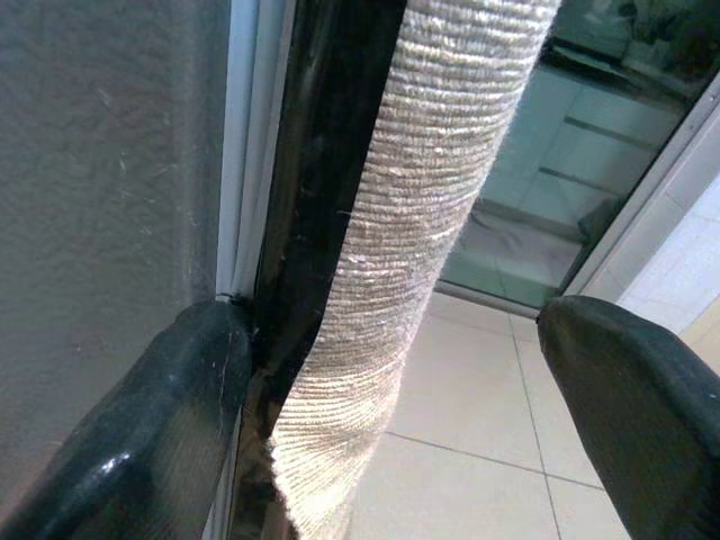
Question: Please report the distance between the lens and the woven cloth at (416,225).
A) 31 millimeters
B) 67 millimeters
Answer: B

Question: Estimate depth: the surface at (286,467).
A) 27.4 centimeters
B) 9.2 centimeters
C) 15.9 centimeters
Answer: B

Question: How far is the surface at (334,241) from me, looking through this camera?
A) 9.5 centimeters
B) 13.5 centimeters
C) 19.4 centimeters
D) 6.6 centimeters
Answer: D

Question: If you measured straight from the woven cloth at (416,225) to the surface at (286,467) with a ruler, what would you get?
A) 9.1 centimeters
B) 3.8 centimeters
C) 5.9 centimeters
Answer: C

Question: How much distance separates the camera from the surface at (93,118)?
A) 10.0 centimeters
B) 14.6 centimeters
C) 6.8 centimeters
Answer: C

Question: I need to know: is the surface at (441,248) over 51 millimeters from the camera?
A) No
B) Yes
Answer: B

